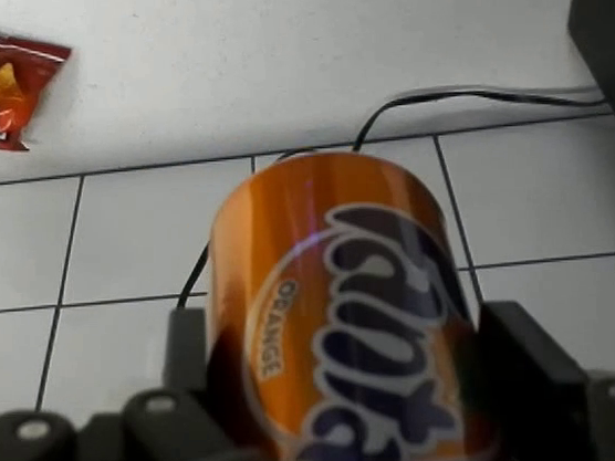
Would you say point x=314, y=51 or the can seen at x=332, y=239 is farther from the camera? point x=314, y=51
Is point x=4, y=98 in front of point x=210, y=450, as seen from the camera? no
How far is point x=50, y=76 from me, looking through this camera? roughly 80.7 centimetres
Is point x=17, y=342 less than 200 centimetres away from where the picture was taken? yes
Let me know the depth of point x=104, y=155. roughly 90.8 centimetres
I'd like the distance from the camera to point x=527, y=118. roughly 90.9 centimetres
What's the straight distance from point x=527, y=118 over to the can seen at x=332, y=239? roughly 79.7 centimetres
